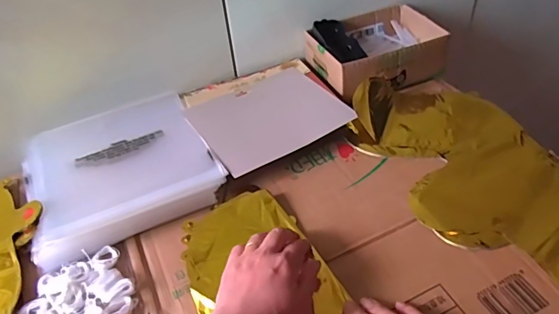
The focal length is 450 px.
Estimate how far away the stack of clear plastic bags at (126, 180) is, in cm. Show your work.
Endpoints: (30, 253), (226, 171)
Physical size ≈ 27.1 cm
Size in pixels = sqrt((226 - 30)^2 + (253 - 171)^2) = 212 px
Depth = focal length * physical size / size in pixels = 450 * 27.1 / 212 = 57.5 cm
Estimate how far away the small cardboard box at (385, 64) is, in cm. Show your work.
Endpoints: (315, 70), (450, 33)
Physical size ≈ 22.0 cm
Size in pixels = sqrt((450 - 315)^2 + (70 - 33)^2) = 140 px
Depth = focal length * physical size / size in pixels = 450 * 22.0 / 140 = 70.7 cm
